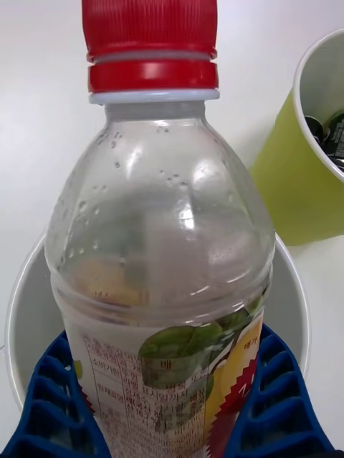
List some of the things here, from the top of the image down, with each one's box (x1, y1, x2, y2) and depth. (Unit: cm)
- green paper cup: [251, 29, 344, 245], 29.0 cm
- white bowl: [5, 235, 310, 409], 18.5 cm

